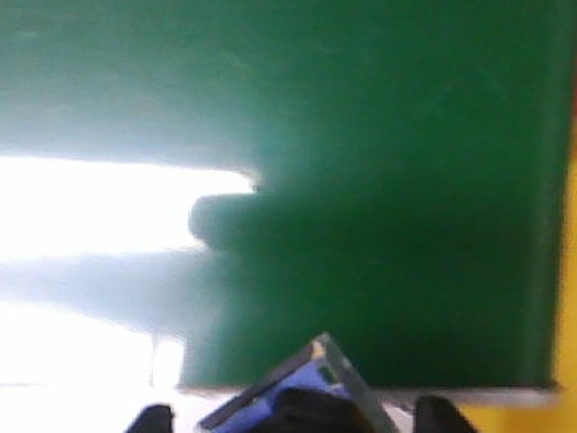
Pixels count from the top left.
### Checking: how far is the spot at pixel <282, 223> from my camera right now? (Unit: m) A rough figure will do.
0.23 m.

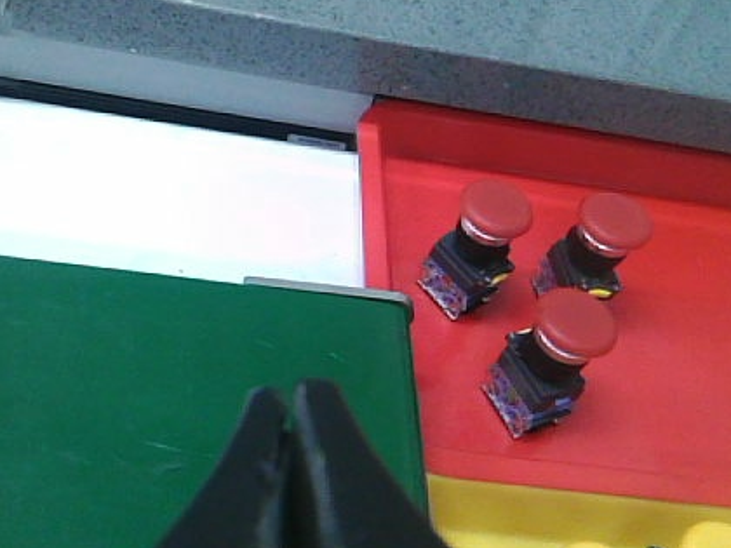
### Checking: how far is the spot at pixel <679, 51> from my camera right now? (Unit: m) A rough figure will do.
0.54 m.

